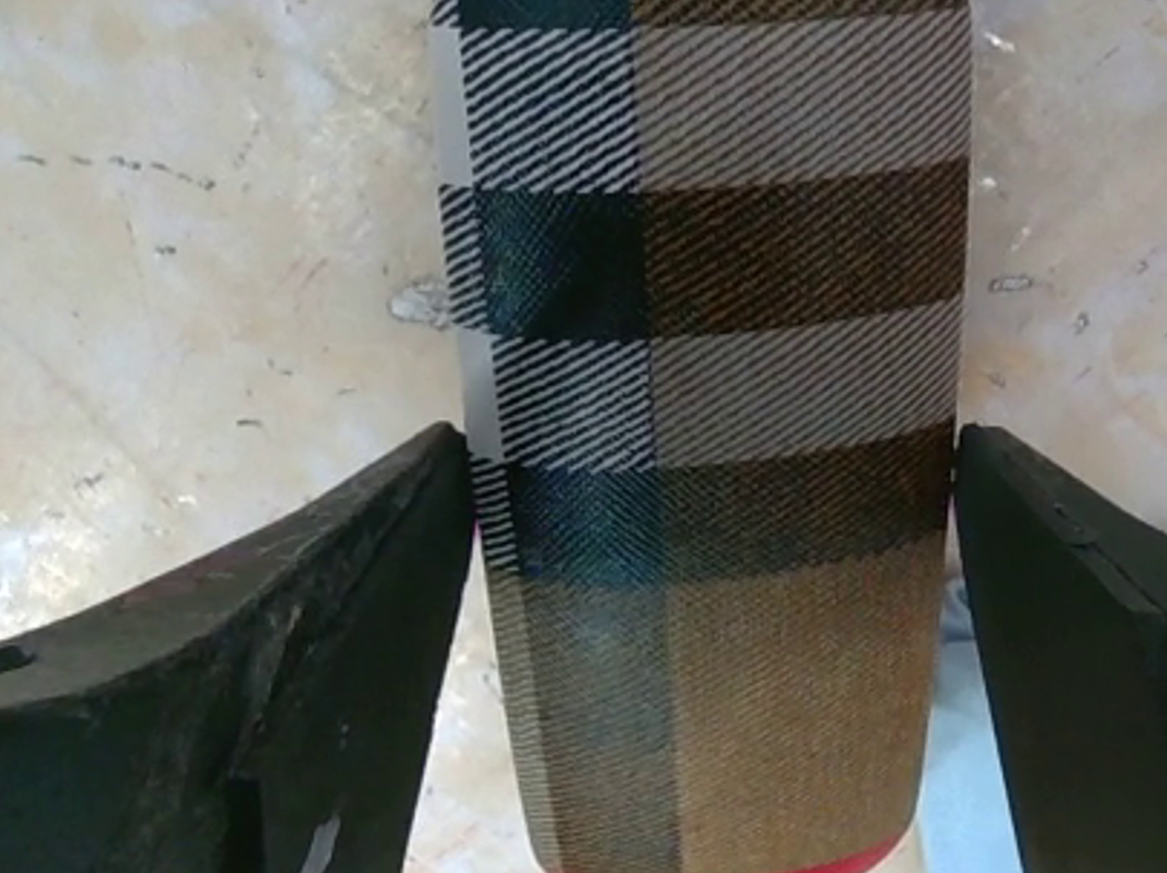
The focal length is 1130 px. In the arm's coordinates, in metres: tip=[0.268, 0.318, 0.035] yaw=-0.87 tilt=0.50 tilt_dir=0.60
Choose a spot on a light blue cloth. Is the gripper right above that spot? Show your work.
Light blue cloth: at (969, 851)
Going straight down, the gripper lands at: (720, 444)
Error right in the picture ≈ 0.046 m
Error up in the picture ≈ -0.095 m
Picture right, in the arm's axes = (cos(yaw), sin(yaw)) = (cos(-0.87), sin(-0.87)) = (0.645, -0.764)
Picture up, in the arm's axes = (-sin(yaw), cos(yaw)) = (0.764, 0.645)
Move = error right · picture right + error up · picture up = 0.046 · (0.645, -0.764) + (-0.095) · (0.764, 0.645) = (-0.043, -0.096) m
New position = tip + move = (0.268, 0.318) + (-0.043, -0.096) = (0.225, 0.222) m
Distance to move = √((-0.043)² + (-0.096)²) = 0.105 m
Lined up (within 0.02 m)? 0.105 ≥ 0.02, so no
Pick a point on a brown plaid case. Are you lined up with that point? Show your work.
Brown plaid case: at (707, 38)
Going straight down, the gripper lands at: (720, 444)
Error right in the picture ≈ -0.003 m
Error up in the picture ≈ 0.056 m
Picture right, in the arm's axes = (cos(yaw), sin(yaw)) = (cos(-0.87), sin(-0.87)) = (0.645, -0.764)
Picture up, in the arm's axes = (-sin(yaw), cos(yaw)) = (0.764, 0.645)
Move = error right · picture right + error up · picture up = -0.003 · (0.645, -0.764) + 0.056 · (0.764, 0.645) = (0.041, 0.038) m
New position = tip + move = (0.268, 0.318) + (0.041, 0.038) = (0.309, 0.356) m
Distance to move = √(0.041² + 0.038²) = 0.056 m
Lined up (within 0.02 m)? 0.056 ≥ 0.02, so no
